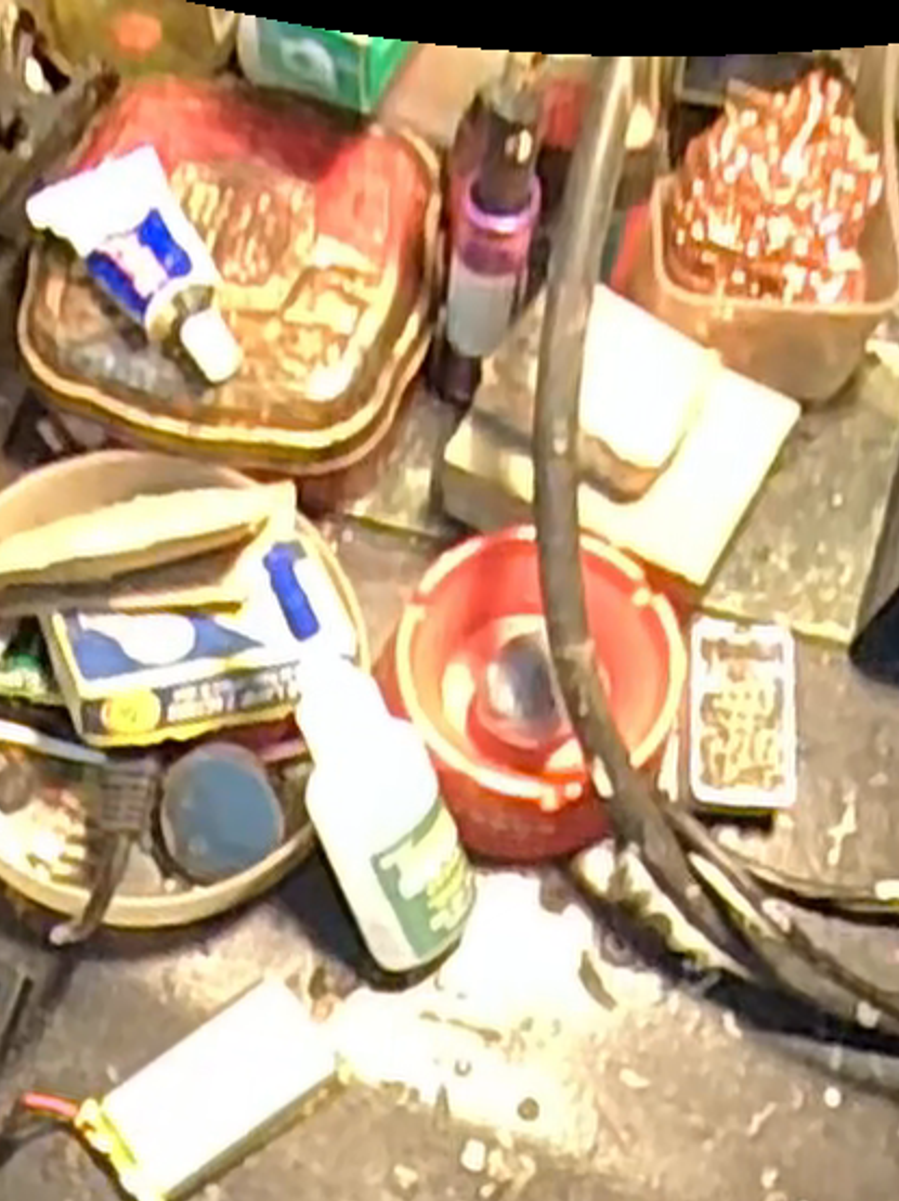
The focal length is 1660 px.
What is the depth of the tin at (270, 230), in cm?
48.6
